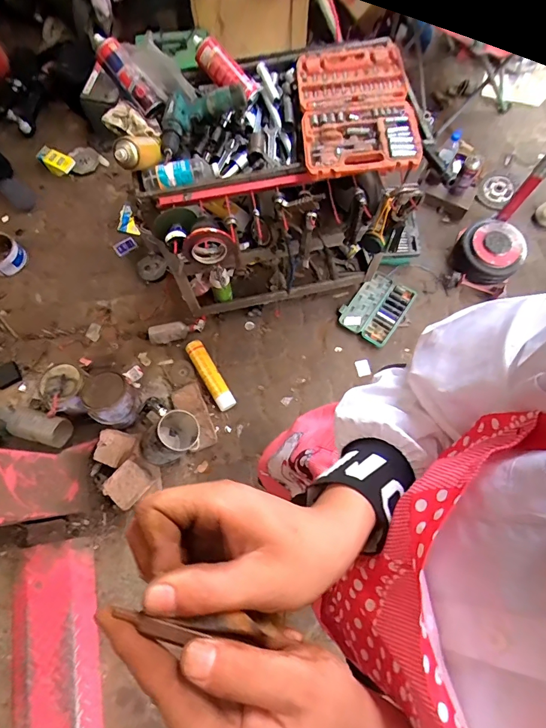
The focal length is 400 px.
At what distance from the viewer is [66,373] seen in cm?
137.5

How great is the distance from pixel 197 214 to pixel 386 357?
935mm

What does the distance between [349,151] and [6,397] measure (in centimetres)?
144.6

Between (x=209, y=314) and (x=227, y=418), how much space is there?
397mm

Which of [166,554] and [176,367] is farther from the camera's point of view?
[176,367]

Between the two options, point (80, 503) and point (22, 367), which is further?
point (22, 367)

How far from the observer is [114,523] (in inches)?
54.17

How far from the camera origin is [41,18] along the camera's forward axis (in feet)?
5.87

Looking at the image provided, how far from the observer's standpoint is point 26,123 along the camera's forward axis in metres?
1.69

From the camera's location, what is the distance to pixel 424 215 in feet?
5.11

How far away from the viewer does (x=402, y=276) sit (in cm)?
159.5

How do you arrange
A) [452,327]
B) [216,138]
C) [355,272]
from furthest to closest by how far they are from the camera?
[355,272], [216,138], [452,327]

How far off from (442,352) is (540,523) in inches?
5.56

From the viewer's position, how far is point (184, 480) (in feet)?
4.73

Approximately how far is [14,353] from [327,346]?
1.20m

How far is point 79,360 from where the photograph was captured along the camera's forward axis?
1.55 metres

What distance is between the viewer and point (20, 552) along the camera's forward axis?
1.35 m

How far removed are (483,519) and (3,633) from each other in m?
1.67

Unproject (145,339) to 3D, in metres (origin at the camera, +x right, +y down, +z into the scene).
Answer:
(-0.502, -0.098, 1.578)

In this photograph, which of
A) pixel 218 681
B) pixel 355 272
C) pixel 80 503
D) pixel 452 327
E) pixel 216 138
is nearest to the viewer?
pixel 218 681

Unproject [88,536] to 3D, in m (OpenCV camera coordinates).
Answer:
(-0.622, 0.581, 1.351)

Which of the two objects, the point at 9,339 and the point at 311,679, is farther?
the point at 9,339

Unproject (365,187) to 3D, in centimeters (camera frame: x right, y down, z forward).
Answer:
(23.8, -45.4, 103.0)
